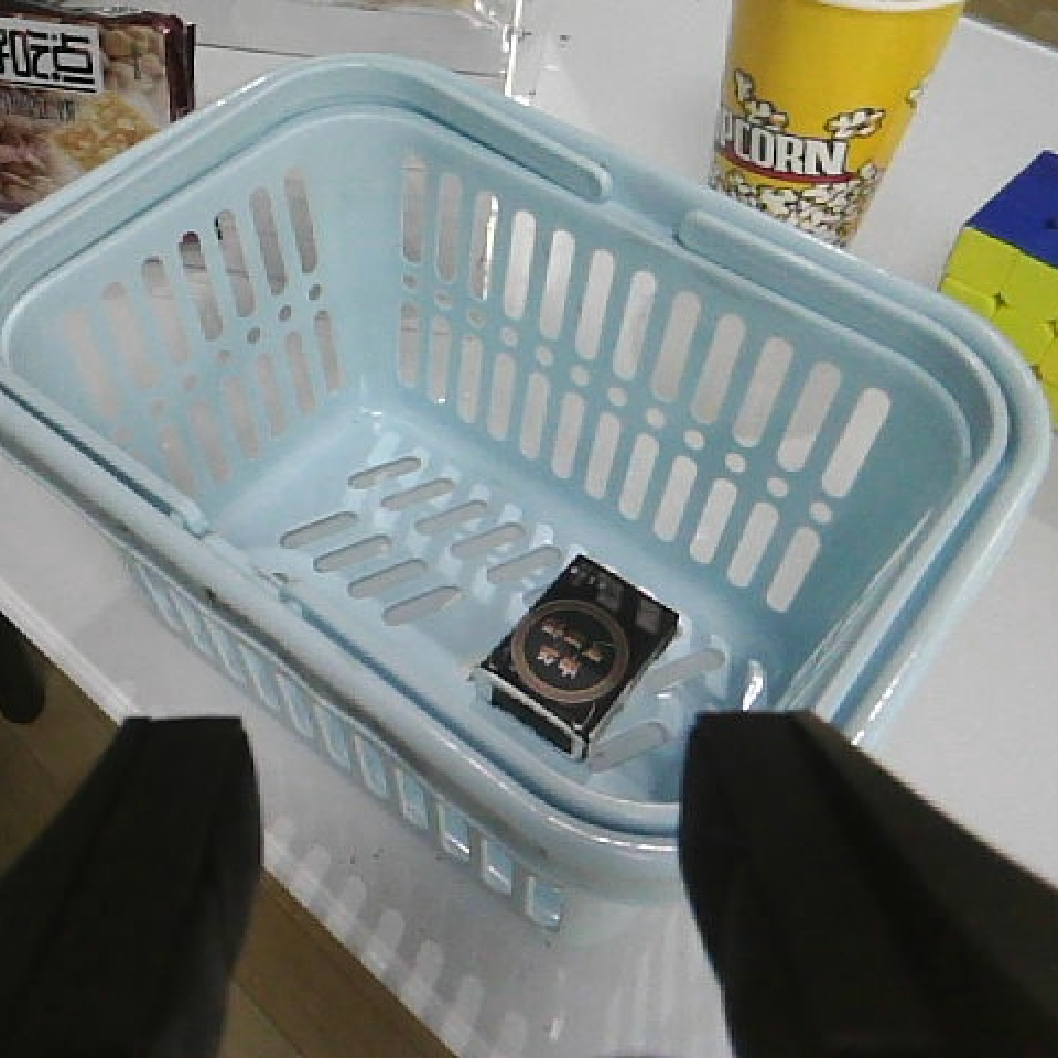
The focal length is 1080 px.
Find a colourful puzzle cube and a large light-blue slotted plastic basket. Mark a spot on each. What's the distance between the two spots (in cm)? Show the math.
Colourful puzzle cube: pixel (1052, 263), depth ≈ 51.0 cm
Large light-blue slotted plastic basket: pixel (371, 347), depth ≈ 53.2 cm
Difference across the image ≈ 32.1 cm
Depth difference = 53.2 - 51.0 = 2.2 cm
Distance = √(difference across the image² + depth difference²) = √(32.1² + 2.2²) = 32.2 cm
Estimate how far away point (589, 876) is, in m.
0.25
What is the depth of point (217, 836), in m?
0.10
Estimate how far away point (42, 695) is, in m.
1.29
